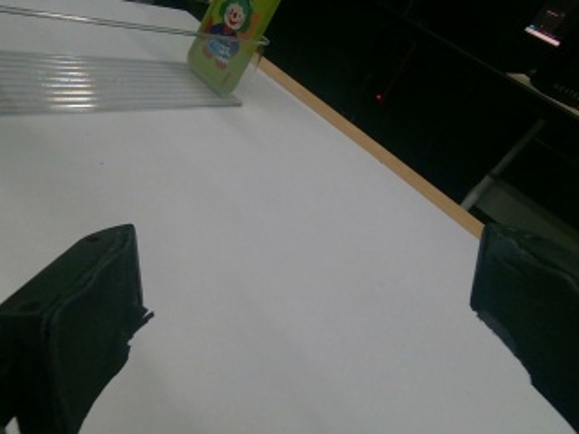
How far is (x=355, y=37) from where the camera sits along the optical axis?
1.451 m

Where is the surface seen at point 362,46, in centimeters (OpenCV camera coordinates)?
(26.9, -63.2, 146.1)

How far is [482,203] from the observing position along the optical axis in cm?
162.9

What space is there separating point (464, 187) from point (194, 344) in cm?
165.9

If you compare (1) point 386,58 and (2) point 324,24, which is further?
(1) point 386,58

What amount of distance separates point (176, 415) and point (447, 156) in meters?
1.729

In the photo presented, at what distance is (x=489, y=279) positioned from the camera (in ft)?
0.292

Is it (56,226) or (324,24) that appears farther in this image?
(324,24)

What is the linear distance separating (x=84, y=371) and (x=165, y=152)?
0.871 ft

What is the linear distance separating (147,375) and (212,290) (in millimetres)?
63

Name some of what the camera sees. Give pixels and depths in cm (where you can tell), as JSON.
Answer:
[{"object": "tray", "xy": [87, 82], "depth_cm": 33.8}, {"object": "case", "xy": [230, 42]}]

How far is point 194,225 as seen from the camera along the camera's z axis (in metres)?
0.262

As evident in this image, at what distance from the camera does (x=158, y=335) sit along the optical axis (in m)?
0.194

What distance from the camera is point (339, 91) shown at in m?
1.559

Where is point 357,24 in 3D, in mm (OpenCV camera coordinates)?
(244, -698, 1430)

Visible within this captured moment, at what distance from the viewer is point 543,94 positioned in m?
1.060

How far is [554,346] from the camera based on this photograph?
7.3 cm
